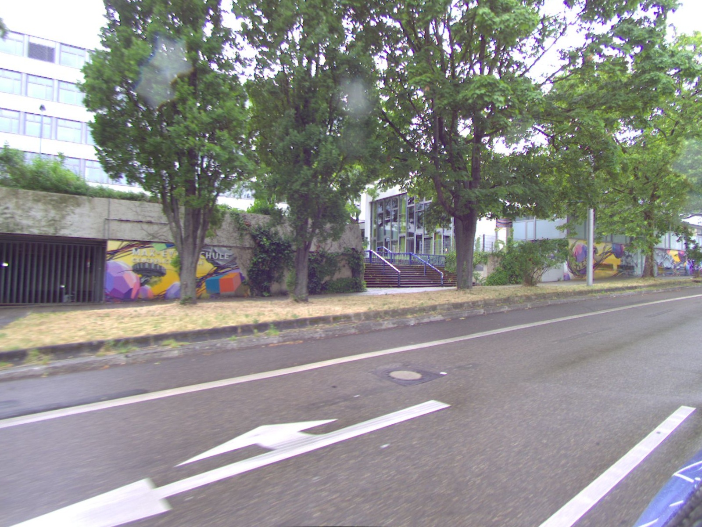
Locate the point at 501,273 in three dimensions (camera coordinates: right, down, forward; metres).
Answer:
(10.15, 0.66, 29.81)

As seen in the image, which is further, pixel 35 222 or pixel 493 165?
pixel 493 165

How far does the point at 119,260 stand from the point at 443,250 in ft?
76.8

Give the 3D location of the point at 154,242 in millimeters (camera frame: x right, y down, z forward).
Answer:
(-7861, -800, 17206)

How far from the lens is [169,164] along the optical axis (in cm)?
1111

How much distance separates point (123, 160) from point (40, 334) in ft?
21.0

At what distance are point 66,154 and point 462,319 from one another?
3725 centimetres

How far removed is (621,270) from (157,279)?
35616 mm

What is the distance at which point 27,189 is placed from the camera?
15.1 metres

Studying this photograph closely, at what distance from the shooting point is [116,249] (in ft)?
53.9

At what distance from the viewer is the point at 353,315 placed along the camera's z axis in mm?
10287

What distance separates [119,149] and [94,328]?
5.13 meters

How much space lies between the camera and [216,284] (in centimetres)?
1854

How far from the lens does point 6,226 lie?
1459 centimetres

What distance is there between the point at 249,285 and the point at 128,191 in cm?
616

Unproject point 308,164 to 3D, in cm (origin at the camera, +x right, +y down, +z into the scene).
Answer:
(-110, -243, 1110)

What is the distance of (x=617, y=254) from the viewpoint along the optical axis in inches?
1433

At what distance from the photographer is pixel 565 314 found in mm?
12397

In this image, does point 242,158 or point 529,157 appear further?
point 529,157

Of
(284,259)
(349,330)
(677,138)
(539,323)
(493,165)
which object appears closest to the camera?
(349,330)

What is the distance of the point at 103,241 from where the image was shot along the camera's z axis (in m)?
17.5

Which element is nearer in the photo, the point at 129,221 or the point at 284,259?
the point at 129,221

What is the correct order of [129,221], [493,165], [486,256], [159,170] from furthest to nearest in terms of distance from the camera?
[486,256]
[493,165]
[129,221]
[159,170]
